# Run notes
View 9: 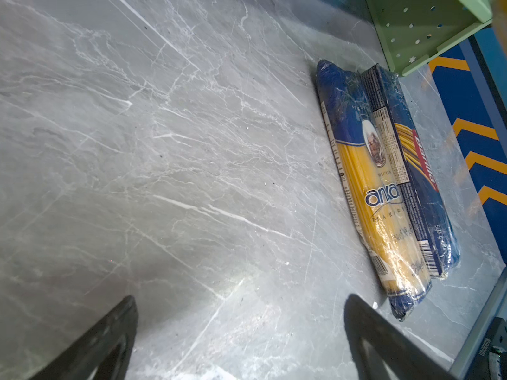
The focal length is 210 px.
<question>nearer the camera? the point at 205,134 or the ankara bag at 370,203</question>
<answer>point at 205,134</answer>
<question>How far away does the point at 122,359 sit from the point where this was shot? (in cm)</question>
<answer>7.9</answer>
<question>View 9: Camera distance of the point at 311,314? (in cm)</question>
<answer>19.7</answer>
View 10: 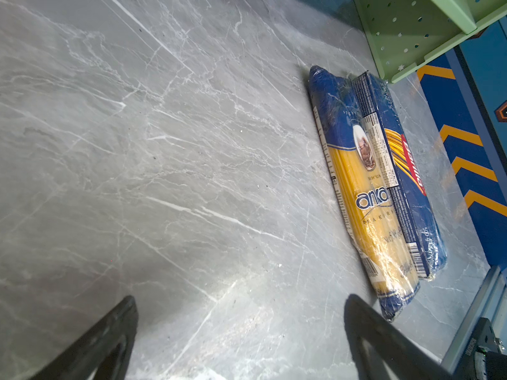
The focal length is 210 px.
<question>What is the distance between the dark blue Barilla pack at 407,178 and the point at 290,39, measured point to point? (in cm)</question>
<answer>23.2</answer>
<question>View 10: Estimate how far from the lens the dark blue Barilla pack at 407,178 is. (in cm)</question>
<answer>29.2</answer>
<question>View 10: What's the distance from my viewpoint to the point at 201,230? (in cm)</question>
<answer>16.3</answer>
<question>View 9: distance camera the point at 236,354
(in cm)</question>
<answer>15.4</answer>
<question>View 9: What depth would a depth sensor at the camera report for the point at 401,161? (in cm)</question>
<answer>28.9</answer>
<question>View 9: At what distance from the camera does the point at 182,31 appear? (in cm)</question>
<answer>18.7</answer>
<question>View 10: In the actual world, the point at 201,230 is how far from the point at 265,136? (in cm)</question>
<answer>11.2</answer>
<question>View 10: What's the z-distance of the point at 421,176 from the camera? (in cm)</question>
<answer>42.1</answer>
